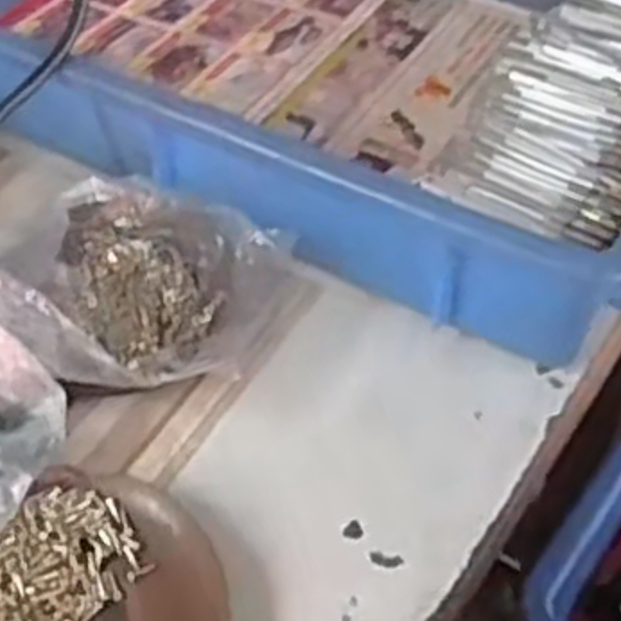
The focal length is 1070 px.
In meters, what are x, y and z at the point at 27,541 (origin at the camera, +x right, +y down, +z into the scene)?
(-0.104, 0.084, 0.392)

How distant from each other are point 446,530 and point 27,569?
0.155m

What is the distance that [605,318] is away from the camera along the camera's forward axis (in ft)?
1.574

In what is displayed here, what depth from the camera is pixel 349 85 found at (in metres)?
0.605

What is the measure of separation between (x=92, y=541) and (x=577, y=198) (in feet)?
0.921

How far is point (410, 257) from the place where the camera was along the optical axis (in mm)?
461

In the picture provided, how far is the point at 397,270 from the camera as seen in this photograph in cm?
47.2

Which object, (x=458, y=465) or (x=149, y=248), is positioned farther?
(x=149, y=248)

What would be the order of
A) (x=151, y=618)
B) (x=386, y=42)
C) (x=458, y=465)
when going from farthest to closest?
(x=386, y=42), (x=458, y=465), (x=151, y=618)

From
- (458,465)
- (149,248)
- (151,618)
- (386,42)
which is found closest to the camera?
(151,618)

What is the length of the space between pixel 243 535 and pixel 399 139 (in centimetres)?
24.7

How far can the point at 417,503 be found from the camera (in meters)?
0.427

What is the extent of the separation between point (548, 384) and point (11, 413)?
0.731ft

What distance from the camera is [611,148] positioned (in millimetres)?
550

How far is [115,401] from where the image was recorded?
0.457 metres

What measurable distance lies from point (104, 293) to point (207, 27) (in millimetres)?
233

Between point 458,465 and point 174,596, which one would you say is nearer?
point 174,596

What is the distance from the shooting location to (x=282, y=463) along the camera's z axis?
0.445 m

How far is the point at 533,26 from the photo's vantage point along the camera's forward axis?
634mm

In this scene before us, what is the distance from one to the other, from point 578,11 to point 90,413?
371 mm

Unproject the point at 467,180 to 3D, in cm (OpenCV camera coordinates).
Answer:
(7.5, -6.5, 53.7)

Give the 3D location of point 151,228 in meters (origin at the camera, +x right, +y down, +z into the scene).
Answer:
(-0.077, -0.039, 0.512)
